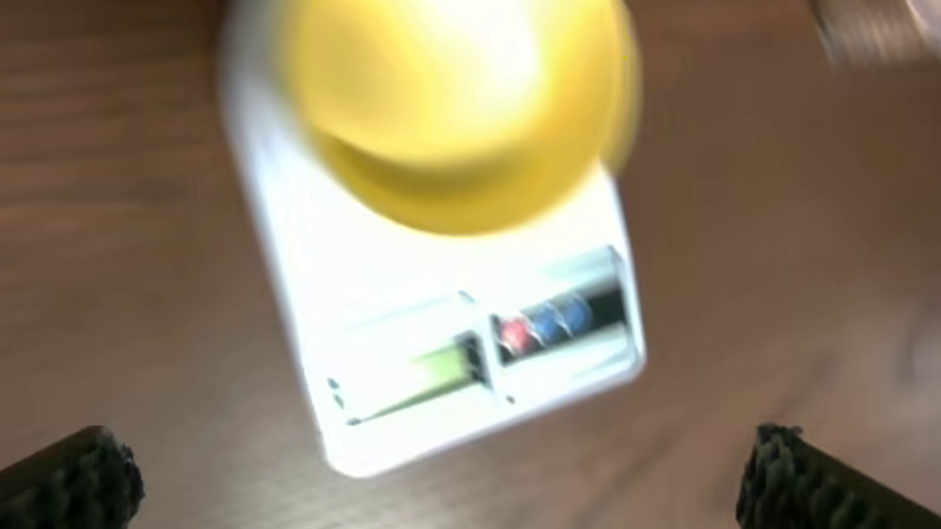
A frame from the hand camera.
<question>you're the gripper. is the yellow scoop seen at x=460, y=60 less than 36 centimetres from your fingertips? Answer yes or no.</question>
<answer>yes</answer>
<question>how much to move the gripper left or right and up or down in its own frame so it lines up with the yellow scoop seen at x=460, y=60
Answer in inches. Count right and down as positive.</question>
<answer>0.2, -1.0</answer>
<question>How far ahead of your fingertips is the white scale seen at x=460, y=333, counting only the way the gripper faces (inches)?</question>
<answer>6.2</answer>
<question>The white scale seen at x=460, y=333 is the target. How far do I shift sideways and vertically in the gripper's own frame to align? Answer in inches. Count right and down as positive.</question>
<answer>0.3, 3.2</answer>
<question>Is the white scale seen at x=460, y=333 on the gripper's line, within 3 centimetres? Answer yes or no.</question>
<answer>no</answer>
